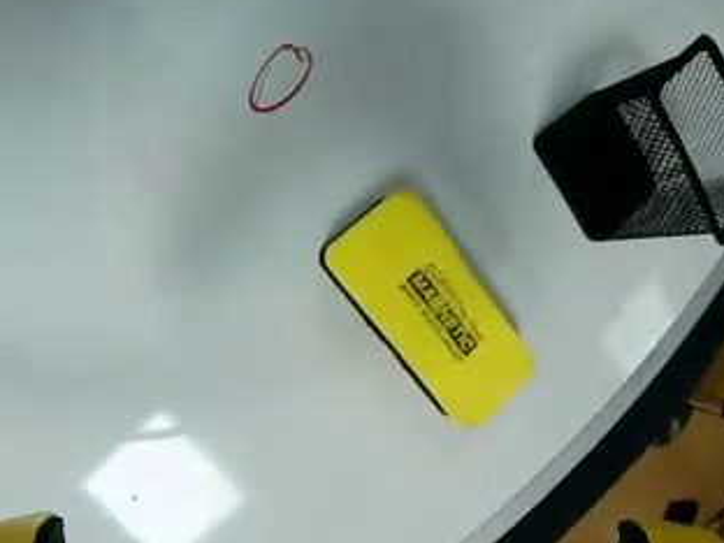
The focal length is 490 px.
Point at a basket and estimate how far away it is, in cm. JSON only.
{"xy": [632, 177], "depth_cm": 24.5}
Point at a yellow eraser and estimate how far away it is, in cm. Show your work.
Pixel: (400, 268)
Edge pixels: (388, 345), (474, 277)
Apparent size = sqrt((474 - 388)^2 + (345 - 277)^2) = 110 px
Actual size ≈ 5.0 cm
Distance from the camera = focal length * actual size / apparent size = 490 * 5.0 / 110 = 22.3 cm
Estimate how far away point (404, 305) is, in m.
0.209
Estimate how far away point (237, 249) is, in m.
0.220
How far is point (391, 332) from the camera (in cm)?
20.9
